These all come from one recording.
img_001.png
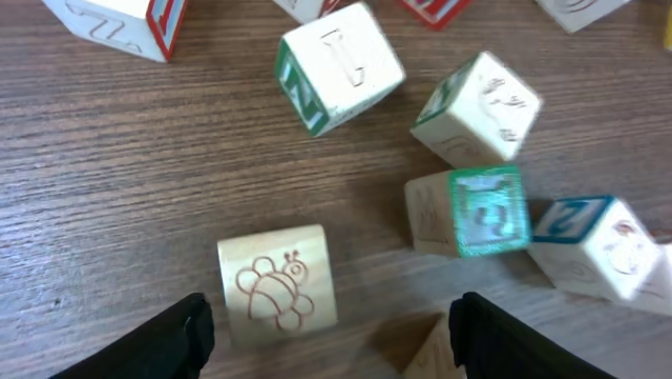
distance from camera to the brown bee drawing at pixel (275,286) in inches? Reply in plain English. The picture puts the brown bee drawing at pixel (275,286) at a depth of 3.9 in.
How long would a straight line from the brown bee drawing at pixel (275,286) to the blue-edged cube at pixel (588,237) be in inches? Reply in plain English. The actual distance between the brown bee drawing at pixel (275,286) and the blue-edged cube at pixel (588,237) is close to 4.7 in.
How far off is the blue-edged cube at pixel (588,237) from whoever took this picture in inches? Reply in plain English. The distance between the lens and the blue-edged cube at pixel (588,237) is 5.1 in.
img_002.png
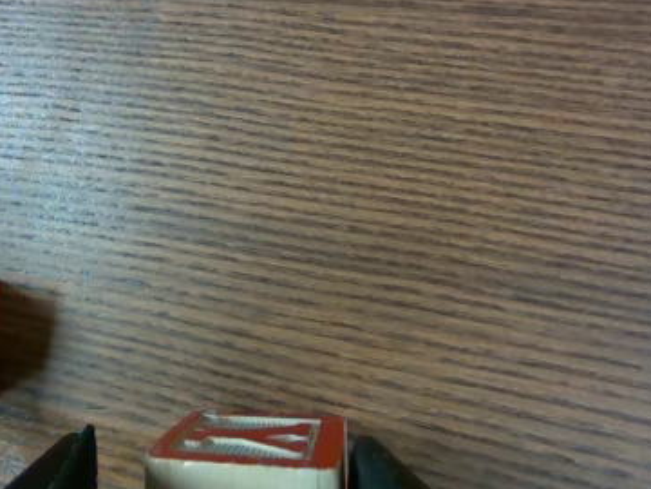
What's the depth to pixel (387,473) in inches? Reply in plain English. In camera coordinates, pixel (387,473) has a depth of 3.1 in.
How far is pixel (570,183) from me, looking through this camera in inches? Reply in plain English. Along the camera's viewing axis, pixel (570,183) is 4.4 in out.
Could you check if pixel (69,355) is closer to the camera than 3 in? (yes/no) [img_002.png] no
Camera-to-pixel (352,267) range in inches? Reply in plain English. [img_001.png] The depth of pixel (352,267) is 5.3 in.
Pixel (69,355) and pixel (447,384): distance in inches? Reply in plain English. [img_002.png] The 3D distance between pixel (69,355) and pixel (447,384) comes to 3.0 in.
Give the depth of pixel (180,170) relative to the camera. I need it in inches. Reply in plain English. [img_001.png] Pixel (180,170) sits 4.9 in from the camera.
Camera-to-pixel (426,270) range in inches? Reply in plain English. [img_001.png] Along the camera's viewing axis, pixel (426,270) is 5.7 in out.
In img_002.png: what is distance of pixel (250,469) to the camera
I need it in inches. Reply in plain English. Along the camera's viewing axis, pixel (250,469) is 3.1 in out.
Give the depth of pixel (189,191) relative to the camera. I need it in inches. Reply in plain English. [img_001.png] Pixel (189,191) lies at roughly 4.9 in from the camera.
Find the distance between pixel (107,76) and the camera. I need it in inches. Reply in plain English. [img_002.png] Pixel (107,76) lies at roughly 4.7 in from the camera.
